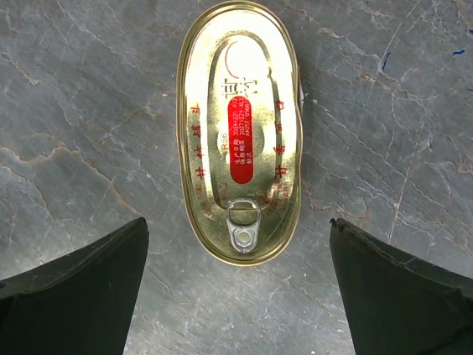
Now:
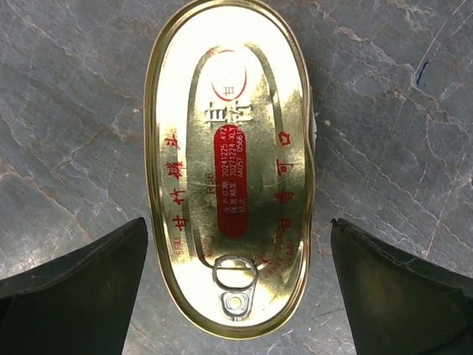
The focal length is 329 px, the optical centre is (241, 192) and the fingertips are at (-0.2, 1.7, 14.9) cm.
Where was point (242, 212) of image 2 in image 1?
[249, 163]
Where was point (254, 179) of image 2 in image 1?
[258, 137]
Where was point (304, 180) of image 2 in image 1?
[295, 137]
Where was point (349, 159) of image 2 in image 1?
[332, 130]
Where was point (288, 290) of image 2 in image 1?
[284, 225]
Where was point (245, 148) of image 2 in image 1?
[251, 114]
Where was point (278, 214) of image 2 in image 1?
[276, 164]
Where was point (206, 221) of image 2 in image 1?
[221, 171]
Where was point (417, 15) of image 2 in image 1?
[380, 18]
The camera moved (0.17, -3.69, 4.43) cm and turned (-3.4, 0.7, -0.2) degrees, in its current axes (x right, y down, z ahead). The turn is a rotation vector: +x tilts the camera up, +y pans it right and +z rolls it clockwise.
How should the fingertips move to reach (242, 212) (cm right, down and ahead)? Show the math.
In image 1: (249, 163)
Lens distortion: small
Without the rotation = (249, 163) rotated by (3.4, -0.7, 0.2) degrees = (245, 143)
Parallax in y = 143 − 212 = -69 px
Pixels from centre = 143 − 192 = -49 px
Depth = (focal length × move down − pixels from centre × move ahead) / parallax = (329 × (-3.69) − (-49) × 4.43) / (-69) = (-1214.01 − (-217.07)) / (-69) = -996.94 / (-69) = 14.4 cm
Right of the camera = (x − centre x) × depth / focal length = (242 − 241) × 14.4 / 329 = 0.0 cm
Down from the camera = (y − centre y) × depth / focal length = (212 − 192) × 14.4 / 329 = 0.9 cm
From the fingertips = (right, down, depth) − fingertips = (0.0, 0.9, 14.4) − (-0.2, 1.7, 14.9) = (0.2, -0.8, -0.5) cm
Is that point where the fingertips would close? yes
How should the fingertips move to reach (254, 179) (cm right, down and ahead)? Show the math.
In image 1: (258, 137)
Lens distortion: small
Without the rotation = (258, 137) rotated by (3.4, -0.7, 0.2) degrees = (254, 117)
Parallax in y = 117 − 179 = -62 px
Pixels from centre = 117 − 192 = -75 px
Depth = (focal length × move down − pixels from centre × move ahead) / parallax = (329 × (-3.69) − (-75) × 4.43) / (-62) = (-1214.01 − (-332.25)) / (-62) = -881.76 / (-62) = 14.2 cm
Right of the camera = (x − centre x) × depth / focal length = (254 − 241) × 14.2 / 329 = 0.6 cm
Down from the camera = (y − centre y) × depth / focal length = (179 − 192) × 14.2 / 329 = -0.6 cm
From the fingertips = (right, down, depth) − fingertips = (0.6, -0.6, 14.2) − (-0.2, 1.7, 14.9) = (0.8, -2.3, -0.7) cm
Is that point where the fingertips would close? no
